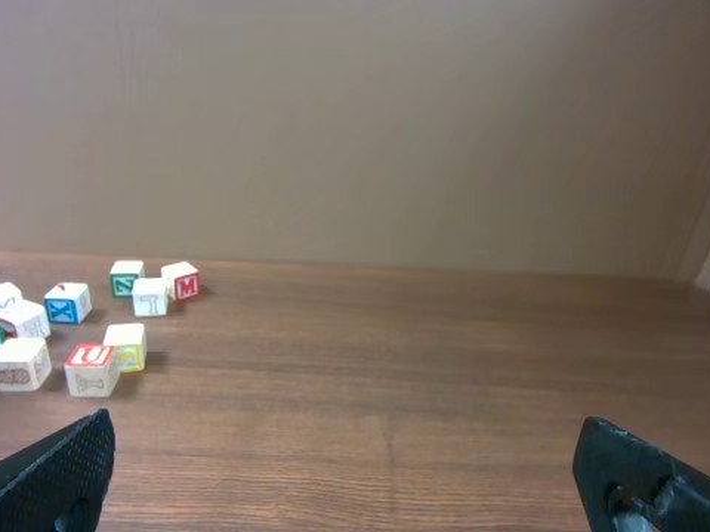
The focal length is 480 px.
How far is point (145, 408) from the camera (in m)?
0.372
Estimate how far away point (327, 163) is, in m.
0.594
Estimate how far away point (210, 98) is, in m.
0.555
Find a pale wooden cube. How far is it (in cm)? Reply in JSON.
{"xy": [21, 367], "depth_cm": 36.9}
